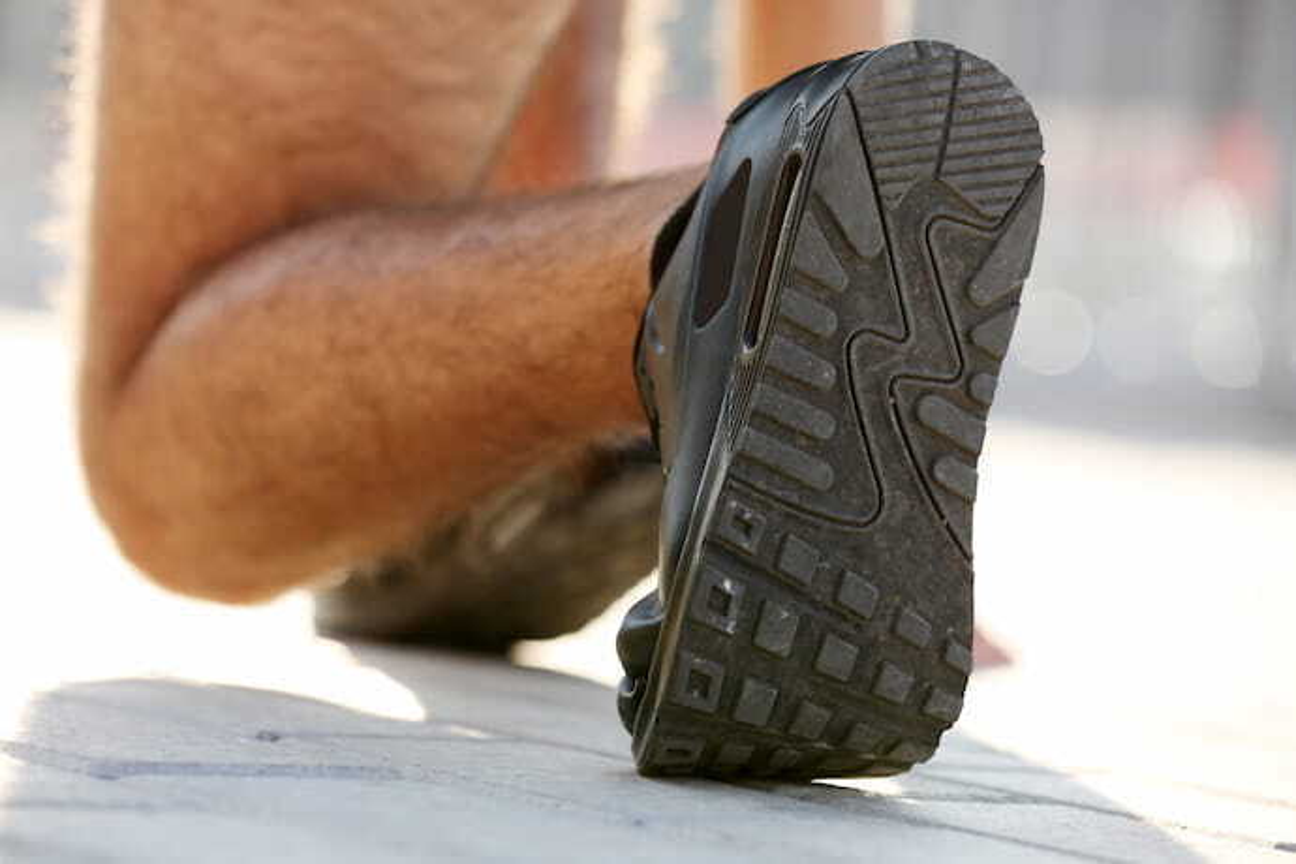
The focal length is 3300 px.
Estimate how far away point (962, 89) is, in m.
1.083
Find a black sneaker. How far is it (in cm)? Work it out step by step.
Pixel: (827, 414)
Endpoints: (759, 774), (900, 47)
Size in pixels = sqrt((900 - 759)^2 + (774 - 47)^2) = 741 px
Real size: about 24.0 cm
Depth = focal length * real size / size in pixels = 3300 * 24.0 / 741 = 106.9 cm
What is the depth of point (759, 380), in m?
1.058
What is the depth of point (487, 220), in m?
1.276
